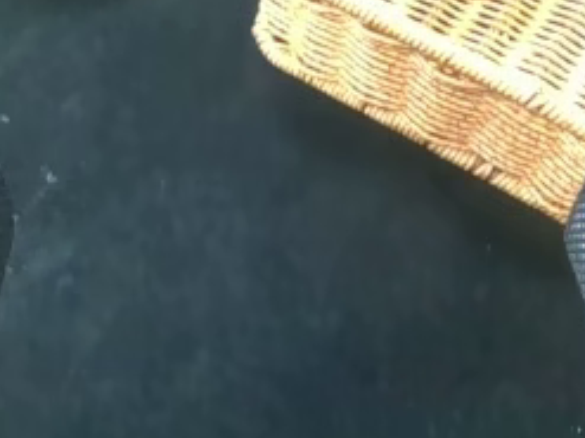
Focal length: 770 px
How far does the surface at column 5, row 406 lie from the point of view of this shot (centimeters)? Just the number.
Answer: 29.5
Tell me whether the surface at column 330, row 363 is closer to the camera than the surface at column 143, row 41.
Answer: Yes.
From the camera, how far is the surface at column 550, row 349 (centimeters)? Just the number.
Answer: 31.0
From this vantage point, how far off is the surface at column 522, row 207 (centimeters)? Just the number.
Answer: 33.6
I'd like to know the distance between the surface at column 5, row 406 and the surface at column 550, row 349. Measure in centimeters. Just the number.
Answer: 21.6
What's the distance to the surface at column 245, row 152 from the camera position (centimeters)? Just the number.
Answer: 34.5
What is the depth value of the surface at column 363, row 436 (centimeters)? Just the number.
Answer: 29.4
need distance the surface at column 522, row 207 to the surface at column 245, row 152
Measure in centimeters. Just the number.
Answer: 12.1
